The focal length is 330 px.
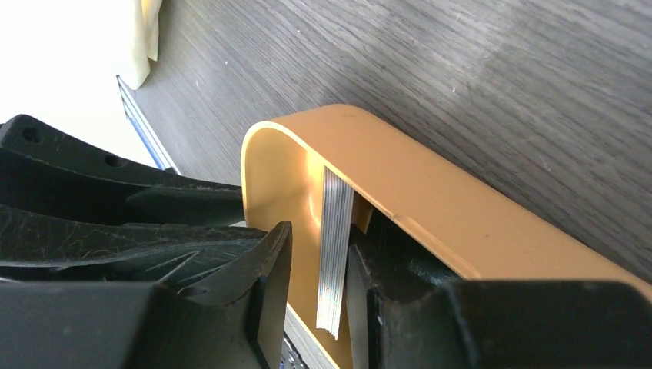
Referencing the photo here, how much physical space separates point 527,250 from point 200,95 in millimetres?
270

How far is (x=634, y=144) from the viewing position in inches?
3.01

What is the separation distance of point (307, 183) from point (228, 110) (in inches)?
4.40

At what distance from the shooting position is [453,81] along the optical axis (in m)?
0.105

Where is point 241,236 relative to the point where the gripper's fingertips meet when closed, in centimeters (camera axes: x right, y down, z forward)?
(-3.6, 0.5, 1.2)

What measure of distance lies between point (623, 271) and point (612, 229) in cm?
1.1

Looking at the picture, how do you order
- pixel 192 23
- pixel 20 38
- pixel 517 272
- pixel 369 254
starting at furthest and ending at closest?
pixel 20 38
pixel 192 23
pixel 369 254
pixel 517 272

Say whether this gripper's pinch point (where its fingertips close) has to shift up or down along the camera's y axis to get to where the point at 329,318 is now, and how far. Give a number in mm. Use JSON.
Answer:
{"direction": "down", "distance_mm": 42}

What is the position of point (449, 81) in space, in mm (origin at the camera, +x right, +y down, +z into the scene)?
(41, -34, 106)

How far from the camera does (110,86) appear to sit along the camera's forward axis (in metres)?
0.552

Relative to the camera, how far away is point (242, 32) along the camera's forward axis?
0.194 meters

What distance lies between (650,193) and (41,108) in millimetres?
677

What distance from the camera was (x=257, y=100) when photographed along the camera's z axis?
0.207 metres

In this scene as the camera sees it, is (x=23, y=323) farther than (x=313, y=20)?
No

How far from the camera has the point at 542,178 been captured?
0.094m

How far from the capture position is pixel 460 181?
0.101 metres

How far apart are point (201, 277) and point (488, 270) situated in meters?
0.138

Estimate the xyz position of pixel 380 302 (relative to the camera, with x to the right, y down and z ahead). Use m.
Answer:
(0.011, 0.021, 0.060)

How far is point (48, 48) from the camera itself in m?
0.456

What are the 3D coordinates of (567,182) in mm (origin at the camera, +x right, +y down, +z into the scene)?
(67, -2, 90)

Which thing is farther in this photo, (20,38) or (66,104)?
(66,104)

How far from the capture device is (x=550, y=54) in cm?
8.3

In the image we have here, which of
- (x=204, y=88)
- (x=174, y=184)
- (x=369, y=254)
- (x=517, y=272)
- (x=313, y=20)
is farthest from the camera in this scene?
(x=204, y=88)

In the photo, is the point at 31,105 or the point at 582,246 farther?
the point at 31,105

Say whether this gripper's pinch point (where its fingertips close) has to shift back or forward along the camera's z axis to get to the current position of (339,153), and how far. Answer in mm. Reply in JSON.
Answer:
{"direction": "back", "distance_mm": 42}

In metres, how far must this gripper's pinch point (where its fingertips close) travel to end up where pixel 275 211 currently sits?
0.033

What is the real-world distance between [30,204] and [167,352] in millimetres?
159
